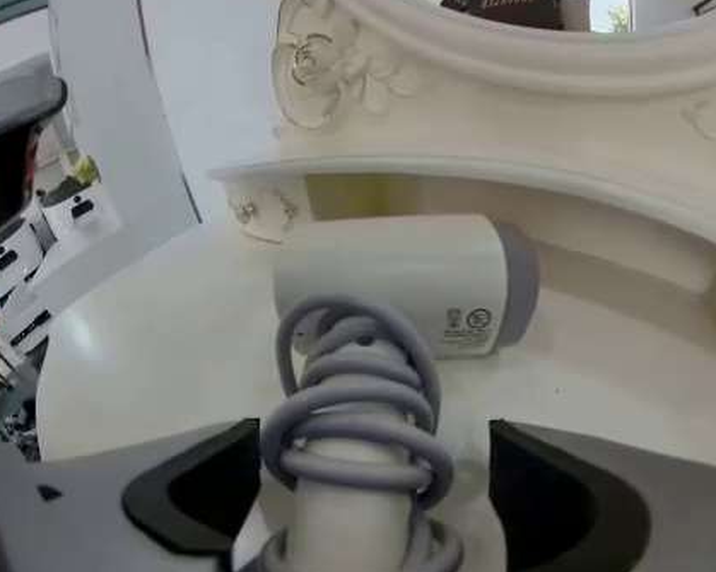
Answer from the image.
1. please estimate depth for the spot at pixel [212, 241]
Around 13.5 inches.
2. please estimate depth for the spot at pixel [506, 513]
Around 2.6 inches.
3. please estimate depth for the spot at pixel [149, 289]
Around 10.2 inches.
